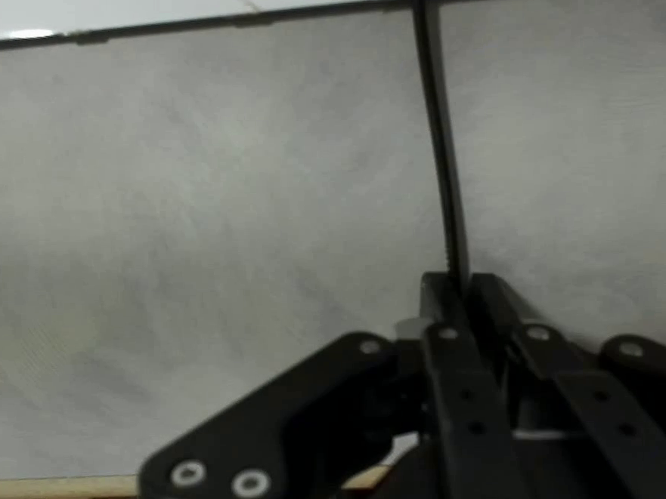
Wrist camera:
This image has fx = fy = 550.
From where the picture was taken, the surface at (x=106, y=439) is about 19.8 cm away.
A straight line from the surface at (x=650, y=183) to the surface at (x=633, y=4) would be 5.2 cm long.
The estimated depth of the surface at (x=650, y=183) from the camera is 16.3 cm.
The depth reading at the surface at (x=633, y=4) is 15.4 cm.
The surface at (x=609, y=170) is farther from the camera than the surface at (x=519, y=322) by 3.2 cm.
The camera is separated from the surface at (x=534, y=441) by 9.4 cm.
